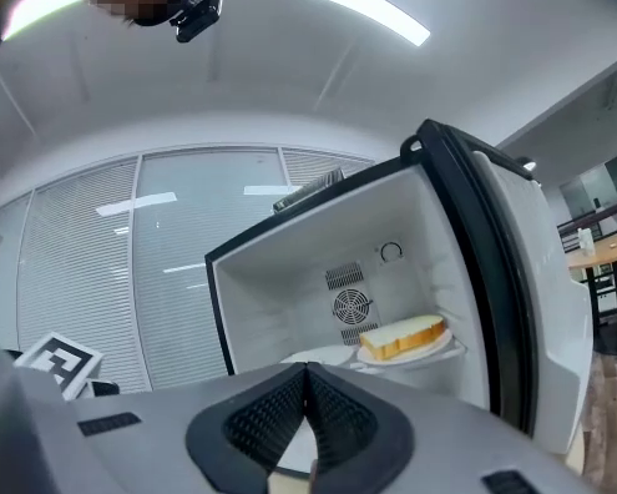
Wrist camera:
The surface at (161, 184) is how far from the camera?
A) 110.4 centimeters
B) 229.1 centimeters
A
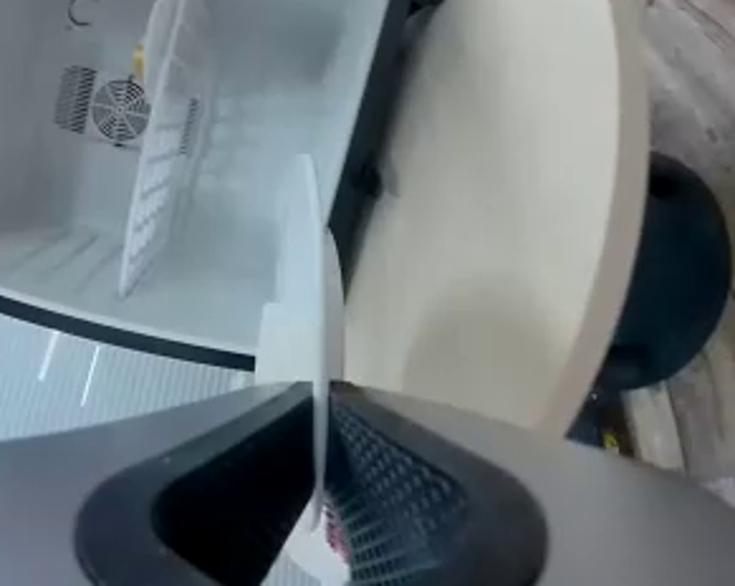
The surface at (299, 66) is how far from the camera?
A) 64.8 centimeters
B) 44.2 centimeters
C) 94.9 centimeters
B
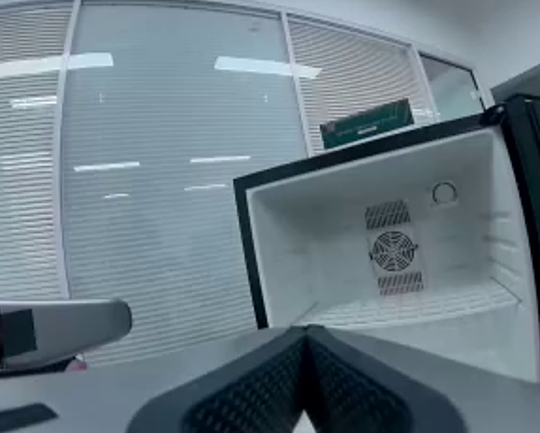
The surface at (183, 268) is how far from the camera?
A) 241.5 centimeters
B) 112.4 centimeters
B
